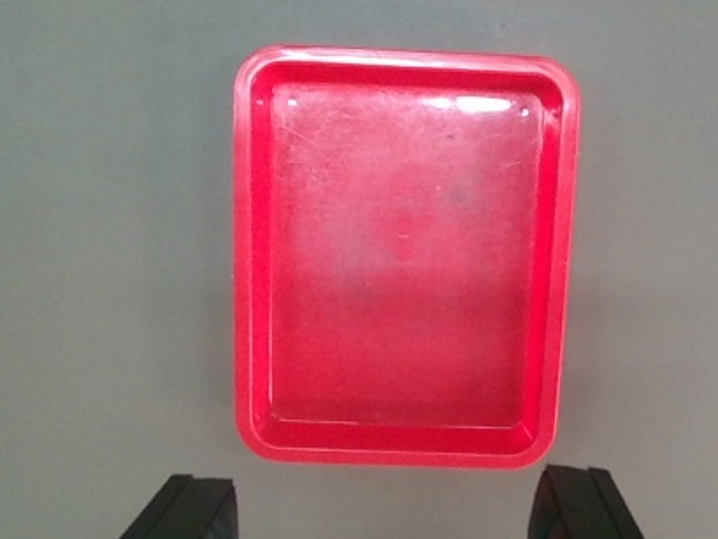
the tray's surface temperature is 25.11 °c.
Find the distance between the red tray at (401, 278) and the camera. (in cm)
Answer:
56.7 cm
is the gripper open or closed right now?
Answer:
the gripper is open, with its two fingers spread apart.
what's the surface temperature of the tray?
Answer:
25.11 °c
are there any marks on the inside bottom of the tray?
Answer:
yes, it has light scratches and scuff marks.
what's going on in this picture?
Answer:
an empty red plastic tray sits on a plain grey surface, with two dark gripper fingers at the bottom edge of the view.
